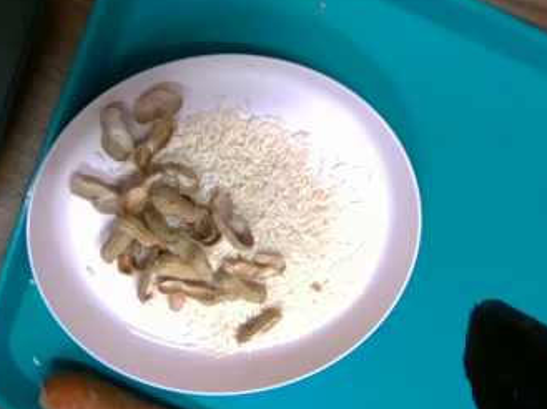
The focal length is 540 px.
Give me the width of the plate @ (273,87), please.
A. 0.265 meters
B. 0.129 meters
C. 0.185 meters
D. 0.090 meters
C
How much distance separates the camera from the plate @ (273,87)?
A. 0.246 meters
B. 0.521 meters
A
